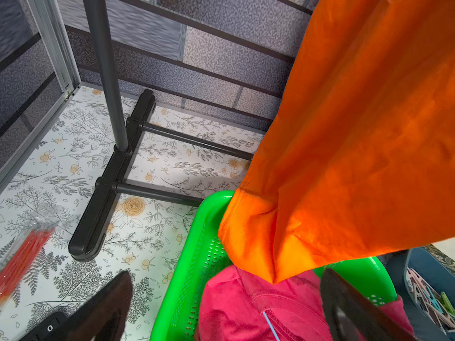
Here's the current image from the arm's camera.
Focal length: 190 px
Prompt: Give the straight-line distance between the green basket at column 202, row 258 and the tool tip.
A) 12.3 centimetres
B) 8.1 centimetres
C) 28.6 centimetres
D) 18.8 centimetres
Response: C

Prompt: depth of the orange fabric t-shirt at column 369, row 178
A) 10.6 centimetres
B) 16.7 centimetres
C) 41.2 centimetres
D) 26.2 centimetres
Response: B

Prompt: The orange fabric t-shirt at column 369, row 178, left or right of the fingertips, and how much?
A) right by 12.7 centimetres
B) left by 12.7 centimetres
Response: A

Prompt: What's the vertical misalignment between the gripper heading and the orange fabric t-shirt at column 369, row 178, seen in the wrist cam?
Response: Up by 0.6 centimetres.

